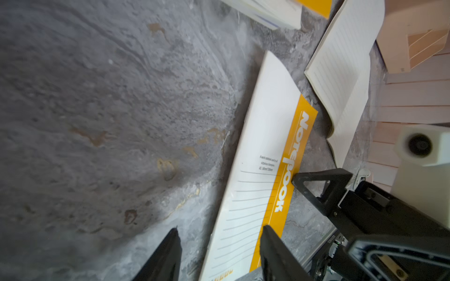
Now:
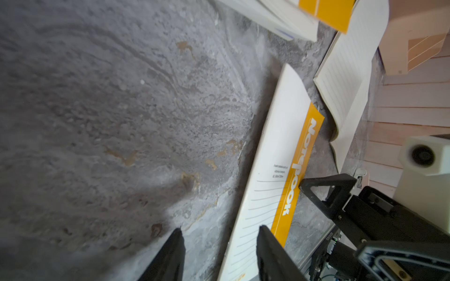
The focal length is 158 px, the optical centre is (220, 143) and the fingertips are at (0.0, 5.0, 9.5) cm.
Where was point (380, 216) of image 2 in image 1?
[376, 212]
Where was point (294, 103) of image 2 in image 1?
[279, 93]
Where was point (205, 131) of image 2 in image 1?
[182, 116]
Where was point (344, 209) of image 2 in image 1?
[340, 205]
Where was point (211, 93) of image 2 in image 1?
[188, 78]
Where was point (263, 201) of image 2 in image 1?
[250, 193]
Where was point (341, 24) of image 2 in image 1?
[323, 8]
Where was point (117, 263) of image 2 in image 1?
[86, 247]
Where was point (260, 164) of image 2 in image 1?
[243, 154]
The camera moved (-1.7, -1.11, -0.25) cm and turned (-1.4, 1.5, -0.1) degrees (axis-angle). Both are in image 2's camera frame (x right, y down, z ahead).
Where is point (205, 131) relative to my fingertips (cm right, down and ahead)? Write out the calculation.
In image 1: (182, 116)
Lens distortion: small
With the camera's turn undone = (182, 116) rotated by (1.4, -1.5, 0.1) degrees = (177, 112)
Parallax in x = 177 - 205 = -28 px
Pixels from centre = 177 - 220 = -43 px
Depth = (focal length · move right - pixels from centre · move ahead) / parallax = (158 · (-1.7) - (-43) · (-0.25)) / (-28) = (-268.6 - 10.75) / (-28) = -279.35 / (-28) = 10.0 cm
Right of the camera = (x - centre x) · depth / focal length = (205 - 220) · 10.0 / 158 = -0.9 cm
Down from the camera = (y - centre y) · depth / focal length = (131 - 143) · 10.0 / 158 = -0.8 cm
Offset = (right, down, depth) - fingertips = (-0.9, -0.8, 10.0) - (0.0, 5.0, 9.5) = (-0.9, -5.8, 0.5) cm
Is that point where the fingertips would close? no
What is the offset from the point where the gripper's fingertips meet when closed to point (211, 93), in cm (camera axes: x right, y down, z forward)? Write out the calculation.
In image 1: (188, 78)
Lens distortion: small
With the camera's turn undone = (188, 78) rotated by (1.4, -1.5, 0.1) degrees = (183, 73)
Parallax in x = 183 - 211 = -28 px
Pixels from centre = 183 - 220 = -37 px
Depth = (focal length · move right - pixels from centre · move ahead) / parallax = (158 · (-1.7) - (-37) · (-0.25)) / (-28) = (-268.6 - 9.25) / (-28) = -277.85 / (-28) = 9.9 cm
Right of the camera = (x - centre x) · depth / focal length = (211 - 220) · 9.9 / 158 = -0.6 cm
Down from the camera = (y - centre y) · depth / focal length = (93 - 143) · 9.9 / 158 = -3.1 cm
Offset = (right, down, depth) - fingertips = (-0.6, -3.1, 9.9) - (0.0, 5.0, 9.5) = (-0.6, -8.1, 0.4) cm
Is that point where the fingertips would close? no
